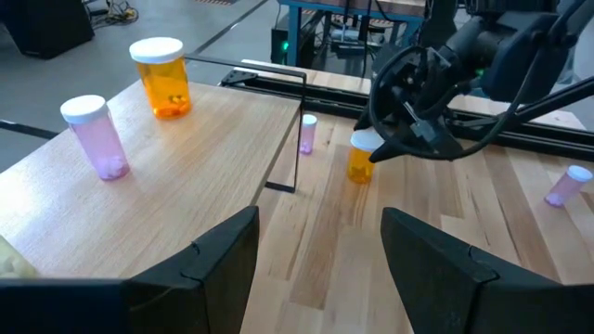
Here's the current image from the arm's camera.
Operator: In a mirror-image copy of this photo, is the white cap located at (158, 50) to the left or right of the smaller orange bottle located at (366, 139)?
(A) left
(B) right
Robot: B
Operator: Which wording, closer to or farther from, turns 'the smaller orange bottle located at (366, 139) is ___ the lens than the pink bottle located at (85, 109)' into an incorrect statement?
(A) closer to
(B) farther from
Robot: A
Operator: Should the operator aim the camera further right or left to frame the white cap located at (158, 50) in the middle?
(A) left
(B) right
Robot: A
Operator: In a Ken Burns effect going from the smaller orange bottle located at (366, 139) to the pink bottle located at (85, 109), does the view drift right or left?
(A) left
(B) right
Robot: A
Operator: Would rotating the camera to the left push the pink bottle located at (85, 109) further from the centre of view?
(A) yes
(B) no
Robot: B
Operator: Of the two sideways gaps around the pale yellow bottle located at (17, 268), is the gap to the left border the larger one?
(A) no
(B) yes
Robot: A
